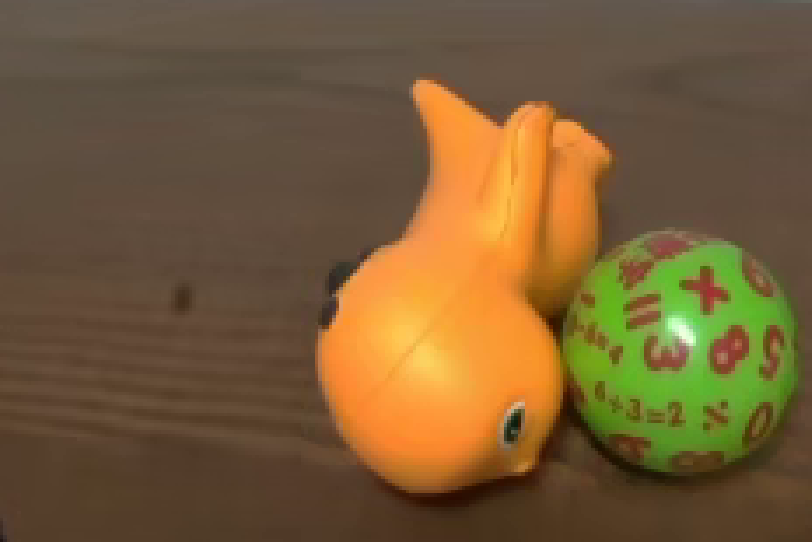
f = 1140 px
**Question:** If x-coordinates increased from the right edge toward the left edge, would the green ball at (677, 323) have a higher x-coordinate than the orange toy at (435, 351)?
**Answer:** no

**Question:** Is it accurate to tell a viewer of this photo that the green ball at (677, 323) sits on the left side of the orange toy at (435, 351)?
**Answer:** no

